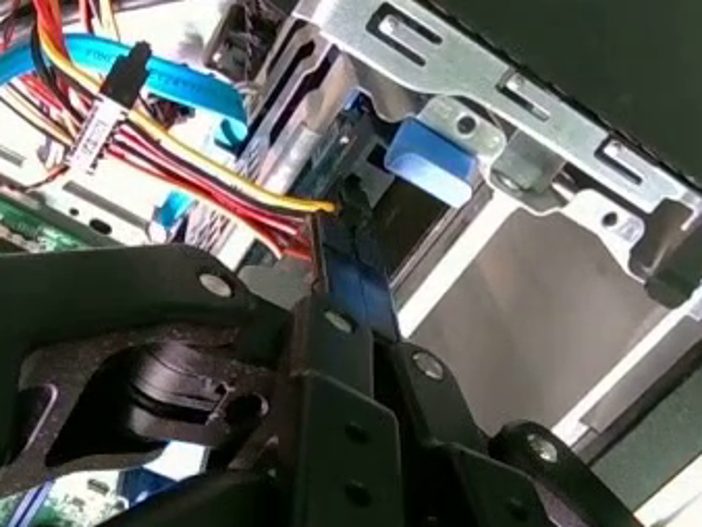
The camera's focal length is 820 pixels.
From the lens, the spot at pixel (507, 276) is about twenty-seven centimetres away.
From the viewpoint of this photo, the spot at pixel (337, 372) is eleven centimetres away.
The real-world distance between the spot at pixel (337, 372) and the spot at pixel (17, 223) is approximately twenty-four centimetres.
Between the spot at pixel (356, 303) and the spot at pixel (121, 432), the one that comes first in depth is the spot at pixel (121, 432).
